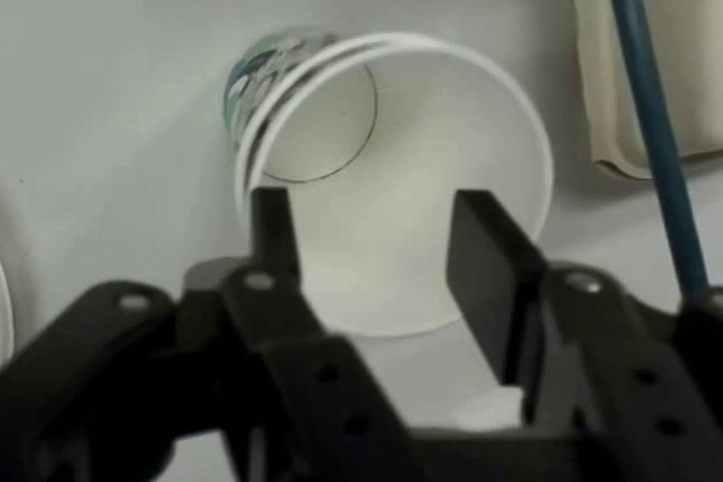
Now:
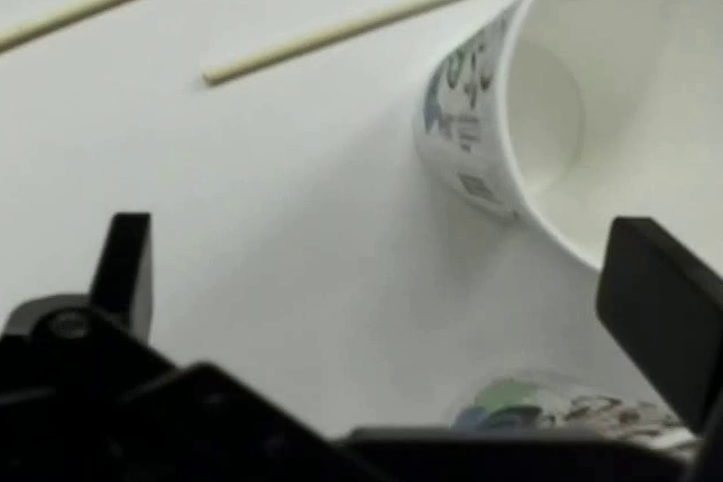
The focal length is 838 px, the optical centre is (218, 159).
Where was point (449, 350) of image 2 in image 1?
[228, 6]
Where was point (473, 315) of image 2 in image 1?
out of view
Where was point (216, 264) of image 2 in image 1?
out of view
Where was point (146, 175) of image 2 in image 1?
out of view
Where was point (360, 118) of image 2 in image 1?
out of view
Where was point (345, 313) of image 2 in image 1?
out of view
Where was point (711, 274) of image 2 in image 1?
on the gripper
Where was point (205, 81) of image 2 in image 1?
out of view
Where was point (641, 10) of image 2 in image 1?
out of view
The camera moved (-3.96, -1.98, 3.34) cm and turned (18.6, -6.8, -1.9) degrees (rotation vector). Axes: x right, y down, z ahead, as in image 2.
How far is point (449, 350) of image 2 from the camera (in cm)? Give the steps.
Match in image 1: (228, 6)
Lens distortion: small
Without the rotation = (228, 6) rotated by (-18.6, 6.8, 1.9) degrees = (329, 283)
Parallax in x = 329 - 449 = -120 px
Pixels from centre = 329 - 218 = 111 px
Depth = (focal length * move right - pixels from centre * move ahead) / parallax = (838 * (-3.96) - 111 * 3.34) / (-120) = (-3318.48 - 370.74) / (-120) = -3689.22 / (-120) = 30.7 cm
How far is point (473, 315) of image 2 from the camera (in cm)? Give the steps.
Match in image 1: out of view, so can't triangulate
Depth ~ 30.8 cm
